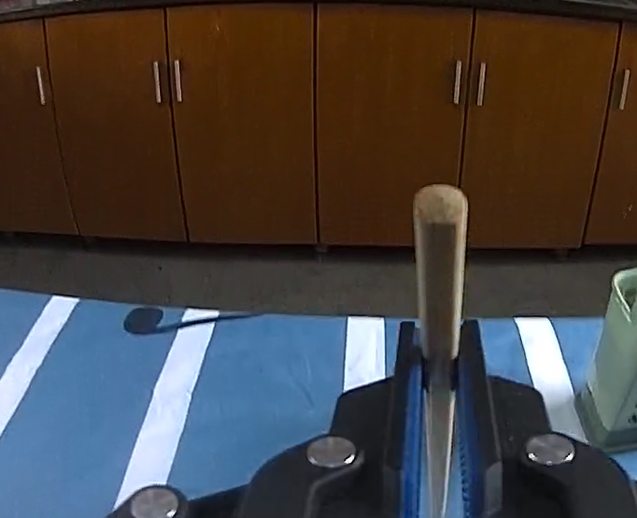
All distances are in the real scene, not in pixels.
So how far is point column 400, row 116 from point column 74, row 500? No need to be exact. Reply in plain English.
About 4 feet apart.
Please report the distance between the lens and point column 74, row 500. No need to be exact. Reply in plain English.
The depth is 1 foot.
Give an estimate of the distance between point column 465, row 83 and point column 500, row 182. No need to be exact. Reply in plain English.
Around 1 foot, point to point.
does the camera sit more than 8 feet from point column 465, row 83
No
What's the distance to point column 390, row 143 from the camera position? No need to be exact. Reply in plain English.
5 feet or so.
Please identify which of point column 400, row 116 and point column 71, row 307 is nearest the camera. Reply in plain English.
That would be point column 71, row 307.
